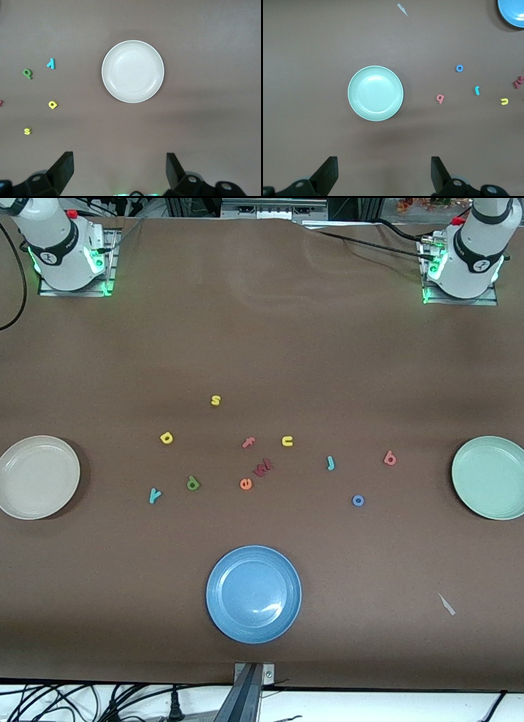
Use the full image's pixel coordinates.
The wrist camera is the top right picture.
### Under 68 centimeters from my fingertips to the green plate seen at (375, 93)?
Yes.

